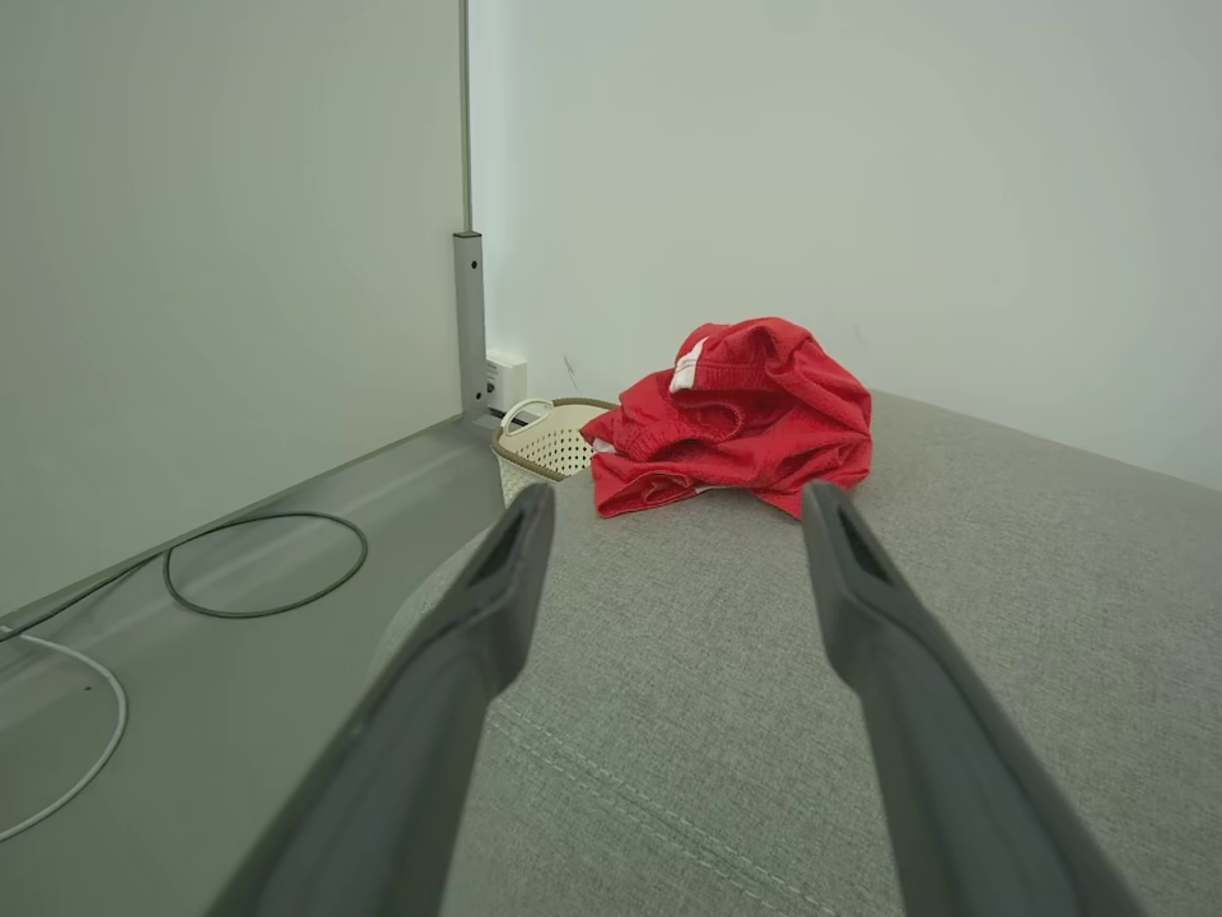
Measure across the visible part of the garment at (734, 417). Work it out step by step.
Real span ≈ 17.7 cm
Endpoints: (595, 417), (871, 417)
Span in pixels = 871 − 595 = 276 px
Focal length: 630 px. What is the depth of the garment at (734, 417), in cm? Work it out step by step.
Distance = focal length × real span / span in pixels = 630 × 17.7 / 276 = 40.4 cm
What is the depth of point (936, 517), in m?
0.36
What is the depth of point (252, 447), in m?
0.74
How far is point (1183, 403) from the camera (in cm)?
58.3
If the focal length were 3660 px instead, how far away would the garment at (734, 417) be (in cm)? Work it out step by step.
Distance = focal length × real span / span in pixels = 3660 × 17.7 / 276 = 234.7 cm
